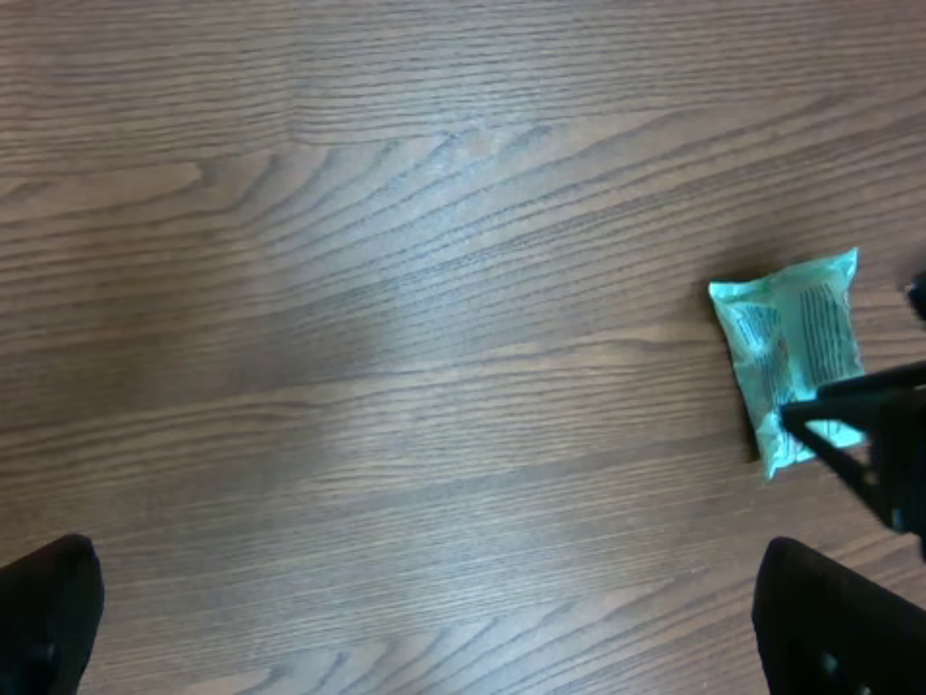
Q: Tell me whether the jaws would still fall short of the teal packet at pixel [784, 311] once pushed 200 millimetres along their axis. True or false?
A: True.
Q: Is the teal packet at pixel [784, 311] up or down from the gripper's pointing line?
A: Down.
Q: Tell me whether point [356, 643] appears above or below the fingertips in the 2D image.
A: Below.
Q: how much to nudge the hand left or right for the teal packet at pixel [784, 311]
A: Right 211 millimetres.
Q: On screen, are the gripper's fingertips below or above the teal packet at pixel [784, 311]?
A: Below.
